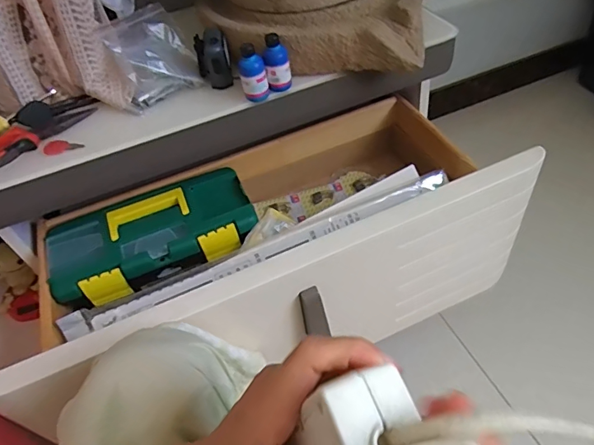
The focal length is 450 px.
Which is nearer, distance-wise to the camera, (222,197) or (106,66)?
(106,66)

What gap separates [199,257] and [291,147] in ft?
0.71

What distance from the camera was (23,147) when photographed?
49.8 centimetres

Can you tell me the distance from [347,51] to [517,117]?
2.703ft

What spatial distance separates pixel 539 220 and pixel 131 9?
42.67 inches

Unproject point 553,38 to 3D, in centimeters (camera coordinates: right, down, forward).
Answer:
(64.7, -46.6, 110.6)

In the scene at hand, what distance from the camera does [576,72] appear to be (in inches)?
46.08

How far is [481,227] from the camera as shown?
521mm

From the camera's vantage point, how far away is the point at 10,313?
0.71 metres

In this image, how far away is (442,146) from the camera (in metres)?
0.60

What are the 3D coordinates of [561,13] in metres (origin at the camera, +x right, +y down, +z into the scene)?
(0.645, -0.510, 1.067)

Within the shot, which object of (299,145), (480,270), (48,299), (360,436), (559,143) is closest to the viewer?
(360,436)

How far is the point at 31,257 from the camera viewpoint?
57.6 cm

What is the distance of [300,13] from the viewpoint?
1.686 ft

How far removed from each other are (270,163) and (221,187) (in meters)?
0.09

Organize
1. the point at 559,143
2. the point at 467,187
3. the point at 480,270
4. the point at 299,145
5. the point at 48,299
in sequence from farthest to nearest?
the point at 559,143, the point at 299,145, the point at 480,270, the point at 48,299, the point at 467,187

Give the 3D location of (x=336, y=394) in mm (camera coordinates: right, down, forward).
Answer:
(16, 68, 178)

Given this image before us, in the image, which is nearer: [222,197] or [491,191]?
[491,191]

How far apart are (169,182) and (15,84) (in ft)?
0.66

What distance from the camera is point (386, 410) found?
0.584 feet

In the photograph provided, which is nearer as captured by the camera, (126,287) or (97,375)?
(97,375)

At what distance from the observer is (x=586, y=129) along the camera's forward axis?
3.577 feet

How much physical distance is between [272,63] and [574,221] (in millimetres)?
985
